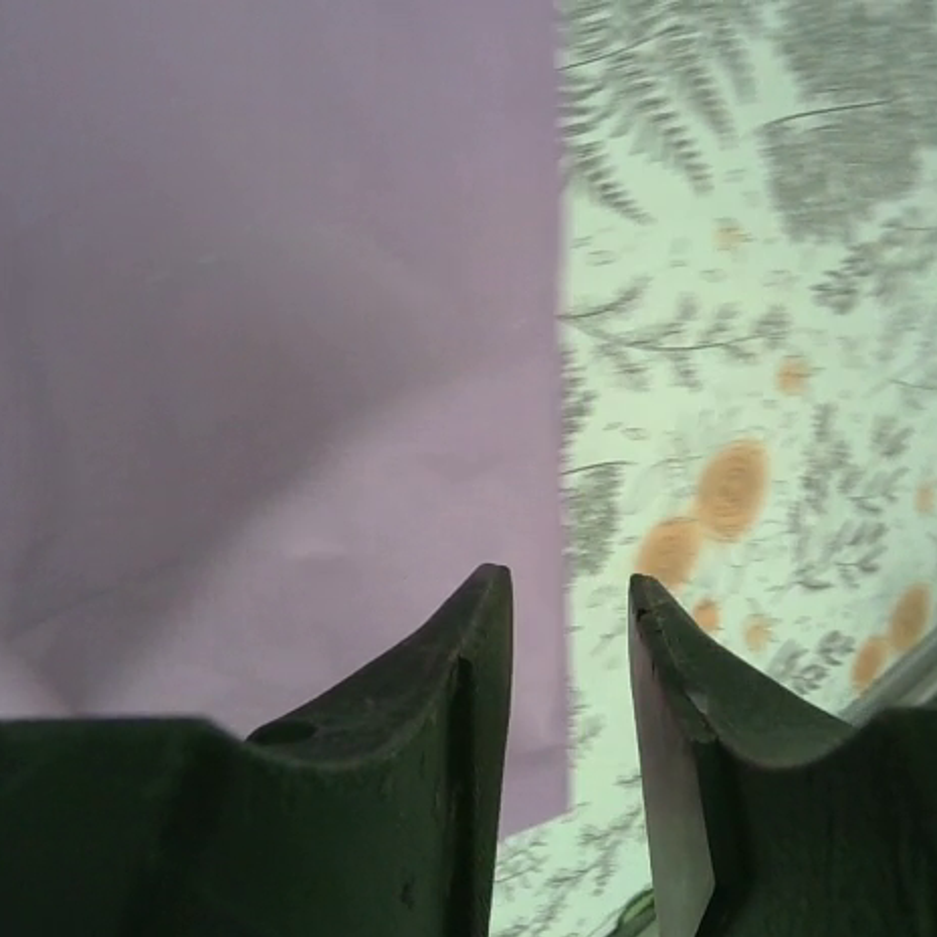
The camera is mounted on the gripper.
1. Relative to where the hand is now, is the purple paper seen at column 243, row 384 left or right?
Left, as far as I can tell.
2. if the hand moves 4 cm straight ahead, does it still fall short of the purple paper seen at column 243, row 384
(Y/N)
Y.
